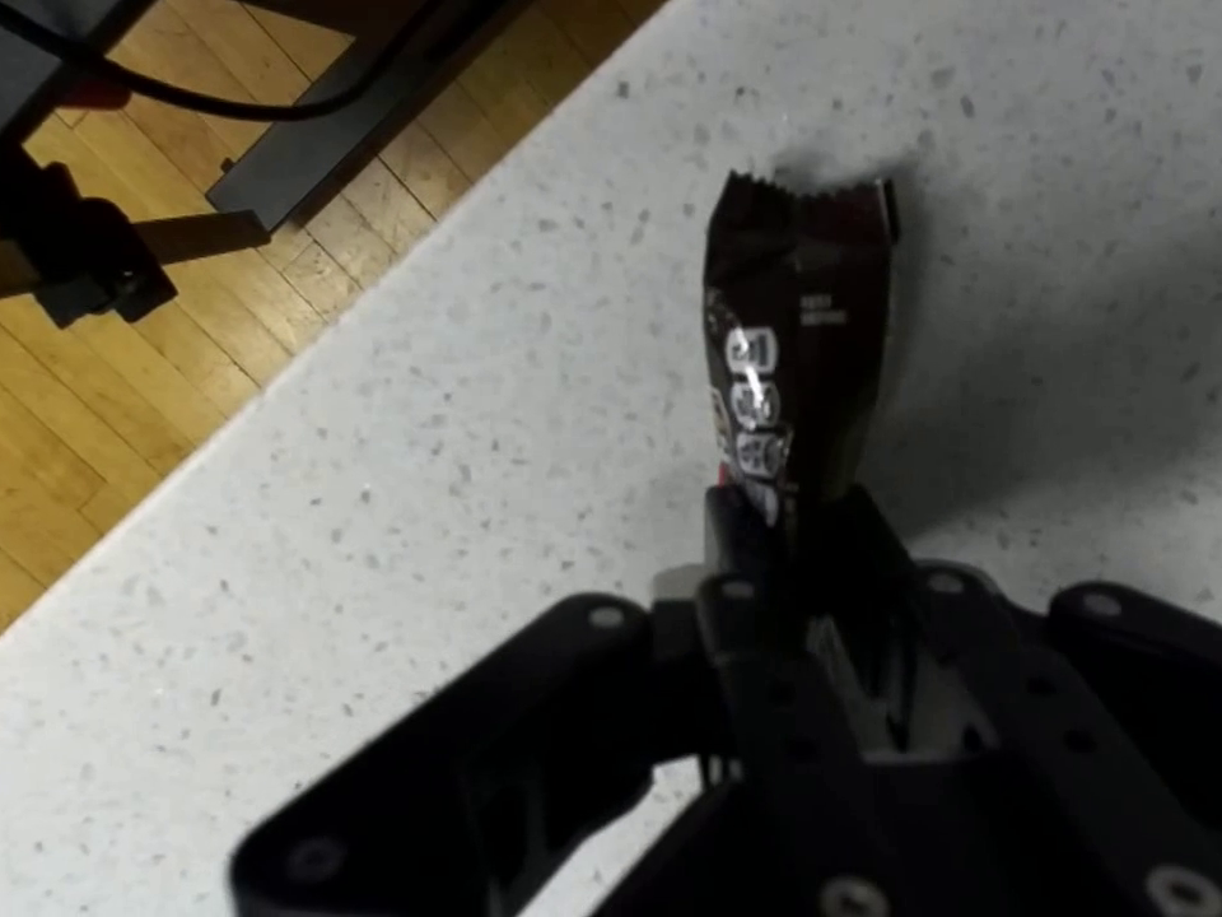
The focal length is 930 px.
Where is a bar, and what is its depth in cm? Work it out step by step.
Position in the image: (802, 339)
Opposite edges: (768, 526), (807, 195)
Apparent size = √((807 - 768)² + (526 - 195)²) = 333 px
Actual size ≈ 5.2 cm
Depth = focal length × actual size / apparent size = 930 × 5.2 / 333 = 14.5 cm
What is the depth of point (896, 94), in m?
0.158
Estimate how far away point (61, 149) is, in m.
1.011
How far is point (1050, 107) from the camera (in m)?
0.158
